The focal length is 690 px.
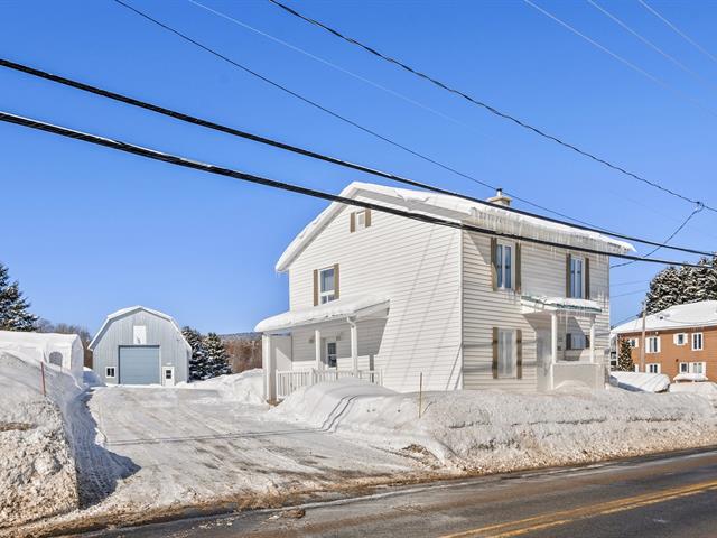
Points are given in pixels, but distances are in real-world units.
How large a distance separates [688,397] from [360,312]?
1228cm

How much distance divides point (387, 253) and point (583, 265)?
8053mm

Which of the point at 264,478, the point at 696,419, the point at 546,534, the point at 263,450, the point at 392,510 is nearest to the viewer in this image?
the point at 546,534

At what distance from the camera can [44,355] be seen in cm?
3325

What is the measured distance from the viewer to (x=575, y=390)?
72.9 feet

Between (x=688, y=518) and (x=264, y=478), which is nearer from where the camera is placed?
(x=688, y=518)

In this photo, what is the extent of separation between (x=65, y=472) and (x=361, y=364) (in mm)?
16245

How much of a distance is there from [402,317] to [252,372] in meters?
15.0

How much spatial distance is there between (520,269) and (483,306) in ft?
8.35

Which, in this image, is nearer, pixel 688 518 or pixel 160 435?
pixel 688 518

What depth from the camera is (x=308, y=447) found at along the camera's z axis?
50.2 ft

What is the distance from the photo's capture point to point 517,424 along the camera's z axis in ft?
56.2

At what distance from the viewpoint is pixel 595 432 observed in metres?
18.7

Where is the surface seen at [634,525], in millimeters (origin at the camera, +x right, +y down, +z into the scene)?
(3323, 3080, 8273)

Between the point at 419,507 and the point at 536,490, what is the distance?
253 cm

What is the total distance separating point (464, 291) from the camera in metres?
22.1

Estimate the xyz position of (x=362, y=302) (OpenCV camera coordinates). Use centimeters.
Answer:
(14, 115, 2392)

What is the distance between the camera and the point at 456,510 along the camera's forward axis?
927 cm

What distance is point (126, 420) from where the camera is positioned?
19.3 meters

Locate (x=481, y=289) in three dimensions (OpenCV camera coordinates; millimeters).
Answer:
(4064, 687, 22781)

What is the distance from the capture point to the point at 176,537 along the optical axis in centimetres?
802

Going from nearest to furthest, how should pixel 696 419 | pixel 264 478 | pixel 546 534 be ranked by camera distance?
pixel 546 534, pixel 264 478, pixel 696 419

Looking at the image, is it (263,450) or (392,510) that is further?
(263,450)
